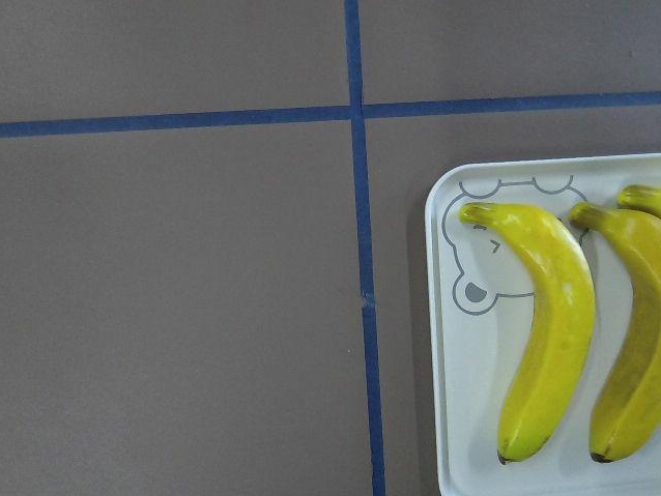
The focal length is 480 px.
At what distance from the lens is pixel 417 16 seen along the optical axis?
34.1 centimetres

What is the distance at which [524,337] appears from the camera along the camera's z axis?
0.36 m

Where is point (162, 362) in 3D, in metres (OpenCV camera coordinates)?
(-0.121, 0.083, 0.346)

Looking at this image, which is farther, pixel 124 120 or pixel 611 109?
pixel 611 109

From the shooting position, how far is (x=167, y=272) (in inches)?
13.47

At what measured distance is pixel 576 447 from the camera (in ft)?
1.23

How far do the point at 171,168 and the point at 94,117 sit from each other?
61mm

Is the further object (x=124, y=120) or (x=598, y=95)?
(x=598, y=95)

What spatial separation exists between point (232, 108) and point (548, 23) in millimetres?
236

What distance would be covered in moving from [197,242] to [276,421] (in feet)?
0.47

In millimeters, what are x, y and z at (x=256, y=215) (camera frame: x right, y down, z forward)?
(-53, -23, 344)

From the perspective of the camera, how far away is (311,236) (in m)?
0.35

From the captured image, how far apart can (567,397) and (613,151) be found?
185 mm

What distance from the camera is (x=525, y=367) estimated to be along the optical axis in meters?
0.35

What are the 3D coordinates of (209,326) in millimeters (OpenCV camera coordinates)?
(-87, 57, 347)

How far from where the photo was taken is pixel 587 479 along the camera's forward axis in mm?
375

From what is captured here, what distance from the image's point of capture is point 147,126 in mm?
334

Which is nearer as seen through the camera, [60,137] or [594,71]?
[60,137]

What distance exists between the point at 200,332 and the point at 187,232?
0.239 ft

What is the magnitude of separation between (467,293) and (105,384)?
0.27 m

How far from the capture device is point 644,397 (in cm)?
34.1
